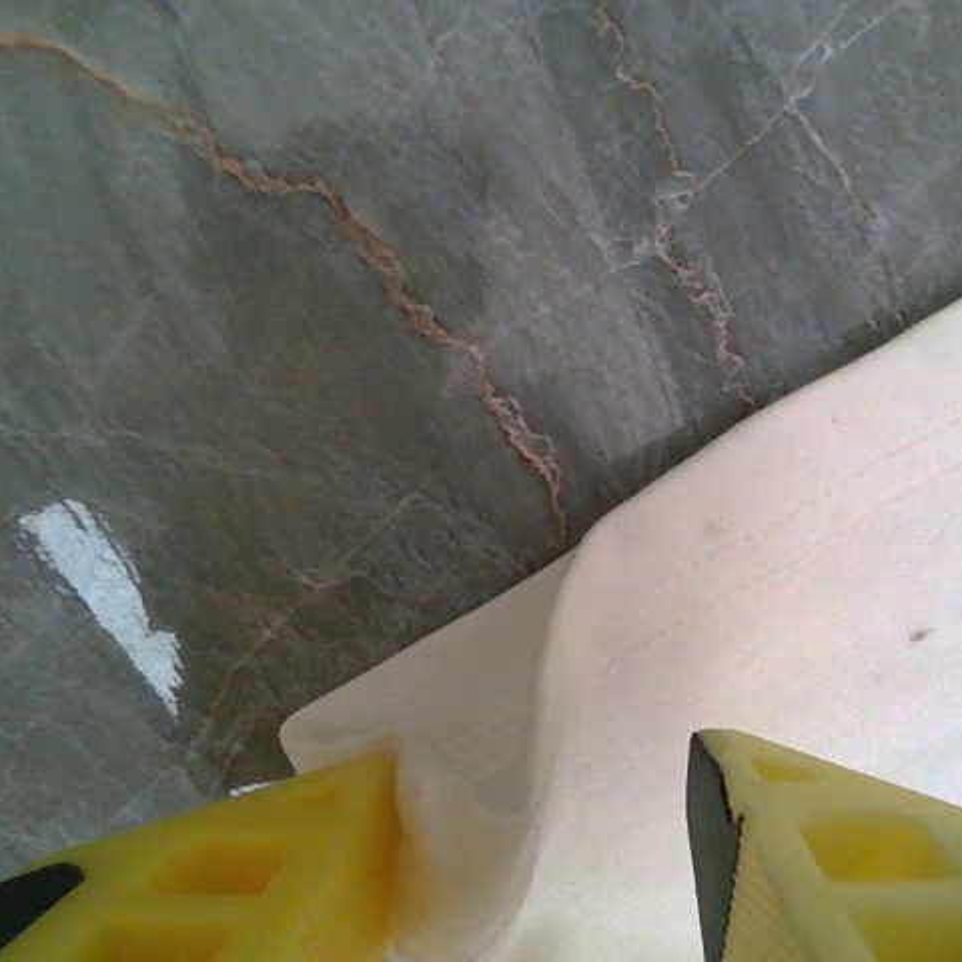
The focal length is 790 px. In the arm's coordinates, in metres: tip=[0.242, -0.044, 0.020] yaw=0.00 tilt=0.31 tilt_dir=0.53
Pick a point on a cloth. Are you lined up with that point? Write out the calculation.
Cloth: pixel (910, 580)
Going straight down, the gripper lands at: (529, 741)
Gap right in the image ≈ 0.054 m
Gap up in the image ≈ 0.015 m
Image right, in the arm's axes = (cos(yaw), sin(yaw)) = (cos(0.00), sin(0.00)) = (1.000, 0.000)
Image up, in the arm's axes = (-sin(yaw), cos(yaw)) = (0.000, 1.000)
Move = gap right * image right + gap up * image up = 0.054 * (1.000, 0.000) + 0.015 * (0.000, 1.000) = (0.054, 0.015) m
New position = tip + move = (0.242, -0.044) + (0.054, 0.015) = (0.296, -0.029) m
Length of the move = sqrt(0.054^2 + 0.015^2) = 0.056 m
Lined up (within 0.02 m)? 0.056 >= 0.02, so no
